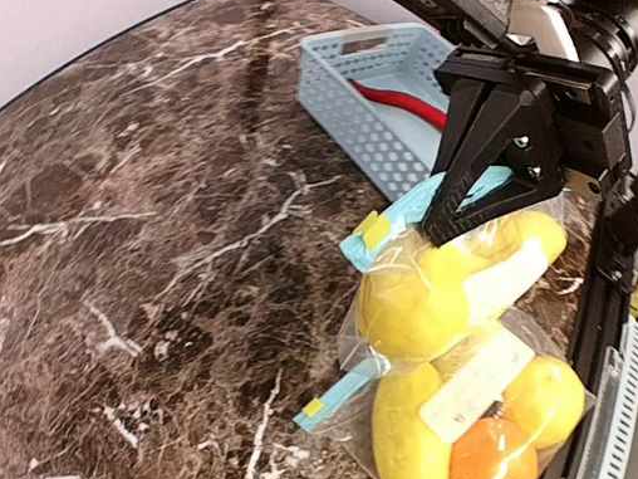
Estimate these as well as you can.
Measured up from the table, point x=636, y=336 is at 0 millimeters.
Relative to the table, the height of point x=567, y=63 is 272 millimeters.
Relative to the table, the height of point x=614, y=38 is 285 millimeters.
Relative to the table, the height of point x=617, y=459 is 0 millimeters.
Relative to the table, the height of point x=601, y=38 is 282 millimeters.
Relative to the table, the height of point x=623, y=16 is 296 millimeters.
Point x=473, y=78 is 236 millimeters above the table.
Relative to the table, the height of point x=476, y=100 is 234 millimeters.
